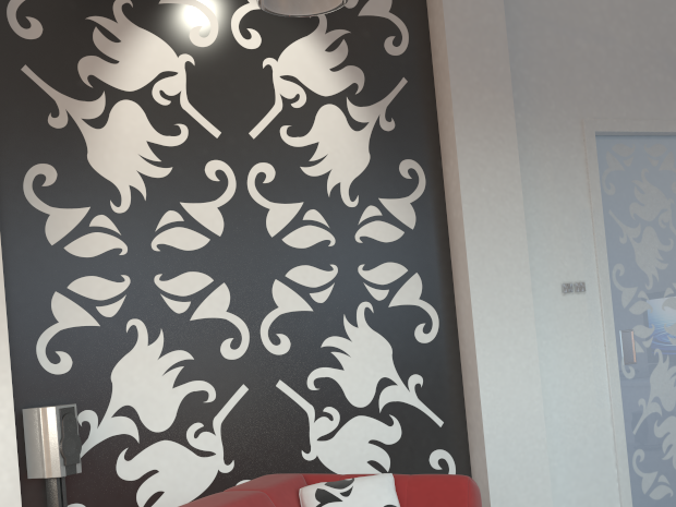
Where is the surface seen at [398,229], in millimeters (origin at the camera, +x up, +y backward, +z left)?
(135, -5504, -345)

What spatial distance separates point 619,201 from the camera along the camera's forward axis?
6.15 meters

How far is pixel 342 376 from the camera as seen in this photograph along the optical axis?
528 cm

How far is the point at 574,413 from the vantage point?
5.74 metres

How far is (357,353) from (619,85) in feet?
8.18

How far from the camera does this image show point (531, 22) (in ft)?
19.6

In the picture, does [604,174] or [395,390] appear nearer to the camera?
[395,390]

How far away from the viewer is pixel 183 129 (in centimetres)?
517

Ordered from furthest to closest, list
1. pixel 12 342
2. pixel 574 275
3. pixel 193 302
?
pixel 574 275 → pixel 193 302 → pixel 12 342

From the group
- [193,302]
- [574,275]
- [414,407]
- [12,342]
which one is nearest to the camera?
[12,342]

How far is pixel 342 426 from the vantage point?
5247 millimetres

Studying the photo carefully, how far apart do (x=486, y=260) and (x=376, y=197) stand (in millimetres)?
715

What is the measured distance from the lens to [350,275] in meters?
5.37

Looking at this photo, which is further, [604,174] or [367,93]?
[604,174]

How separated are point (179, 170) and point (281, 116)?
65 cm

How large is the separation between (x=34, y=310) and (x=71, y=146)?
2.74ft

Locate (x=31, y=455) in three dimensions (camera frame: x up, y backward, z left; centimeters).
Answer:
(-94, -457, 142)

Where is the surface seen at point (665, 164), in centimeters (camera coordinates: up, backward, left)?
(60, -631, -217)

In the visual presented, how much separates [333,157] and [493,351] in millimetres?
1408

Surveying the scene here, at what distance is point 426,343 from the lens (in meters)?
5.47

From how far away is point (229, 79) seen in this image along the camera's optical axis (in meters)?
5.29

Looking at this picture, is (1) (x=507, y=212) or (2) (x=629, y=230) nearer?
(1) (x=507, y=212)

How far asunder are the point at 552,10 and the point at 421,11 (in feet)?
2.97
